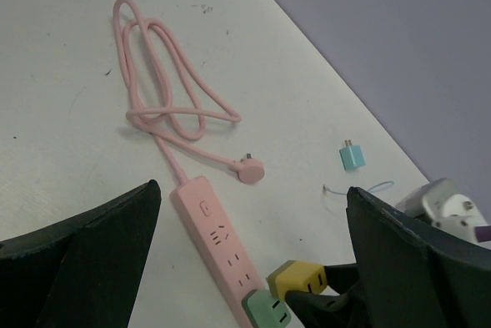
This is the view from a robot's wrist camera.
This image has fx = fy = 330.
- Which has less clearance from the photo's top edge, the yellow plug seen at 295,275 or the pink power strip seen at 201,210?
(A) the yellow plug
(B) the pink power strip
- (B)
- Starting above the yellow plug seen at 295,275, does the gripper need to move right in the image to reach the pink power strip seen at 201,210?
(A) no
(B) yes
- (A)
- After rotating the photo 90 degrees counterclockwise, is the pink power strip seen at 201,210 higher or lower than the yellow plug seen at 295,275?
(A) lower
(B) higher
- (A)
